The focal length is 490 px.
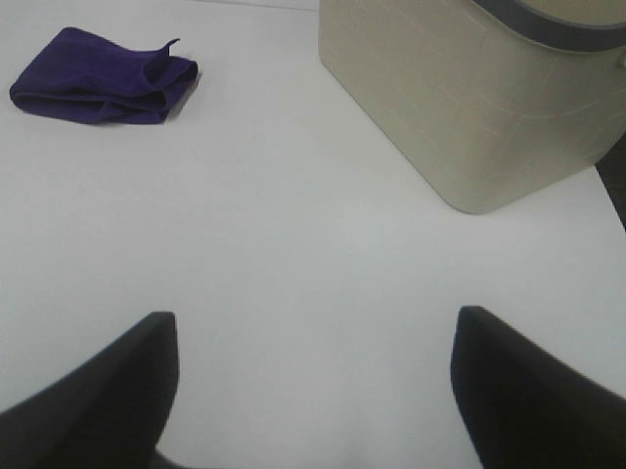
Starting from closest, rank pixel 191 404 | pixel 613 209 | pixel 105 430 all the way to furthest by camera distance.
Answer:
pixel 105 430, pixel 191 404, pixel 613 209

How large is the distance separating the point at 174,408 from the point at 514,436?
309 millimetres

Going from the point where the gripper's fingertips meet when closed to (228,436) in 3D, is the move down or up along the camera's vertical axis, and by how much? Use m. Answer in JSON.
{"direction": "down", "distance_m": 0.120}

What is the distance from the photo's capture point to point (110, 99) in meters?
0.521

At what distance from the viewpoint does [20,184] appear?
1.567ft

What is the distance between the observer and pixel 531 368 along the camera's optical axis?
0.087 m

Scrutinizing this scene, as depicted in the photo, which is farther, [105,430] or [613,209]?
[613,209]

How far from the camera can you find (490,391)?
0.326 feet

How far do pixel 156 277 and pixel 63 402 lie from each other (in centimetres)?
35.6

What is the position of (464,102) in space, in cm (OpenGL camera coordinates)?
(12.2, 9.4, -39.8)

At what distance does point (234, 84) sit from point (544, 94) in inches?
13.78

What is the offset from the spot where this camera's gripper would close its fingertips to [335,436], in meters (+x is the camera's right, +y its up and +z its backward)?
(0.016, -0.121, -0.222)

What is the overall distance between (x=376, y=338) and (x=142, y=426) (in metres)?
0.308

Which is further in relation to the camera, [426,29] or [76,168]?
[76,168]

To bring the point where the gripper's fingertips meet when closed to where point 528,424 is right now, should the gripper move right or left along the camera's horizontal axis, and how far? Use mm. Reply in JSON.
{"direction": "right", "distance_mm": 37}

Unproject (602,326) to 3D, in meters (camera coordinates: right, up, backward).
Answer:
(0.235, -0.089, -0.402)

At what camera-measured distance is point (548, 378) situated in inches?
3.31

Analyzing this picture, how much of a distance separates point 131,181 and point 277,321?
211mm

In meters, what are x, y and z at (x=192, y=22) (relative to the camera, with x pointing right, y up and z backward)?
(-0.160, 0.258, -0.651)

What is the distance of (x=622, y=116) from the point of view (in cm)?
44.8

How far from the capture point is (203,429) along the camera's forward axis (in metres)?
0.342

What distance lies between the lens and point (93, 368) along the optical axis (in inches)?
3.53

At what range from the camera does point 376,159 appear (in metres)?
0.512

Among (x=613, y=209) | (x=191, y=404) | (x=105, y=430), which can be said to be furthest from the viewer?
(x=613, y=209)

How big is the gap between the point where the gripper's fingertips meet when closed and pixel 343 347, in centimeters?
27.3

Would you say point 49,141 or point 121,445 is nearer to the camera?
point 121,445

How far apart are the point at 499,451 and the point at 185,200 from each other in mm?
411
